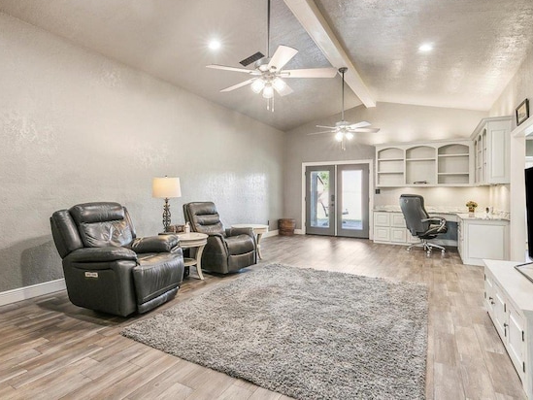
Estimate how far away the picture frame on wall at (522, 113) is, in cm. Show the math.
Endpoints: (527, 98), (517, 126)
True size ≈ 36.0 cm
Size in pixels = sqrt((527 - 517)^2 + (126 - 98)^2) = 30 px
Focal length ≈ 310 px
Depth = focal length * true size / size in pixels = 310 * 36.0 / 30 = 372.0 cm
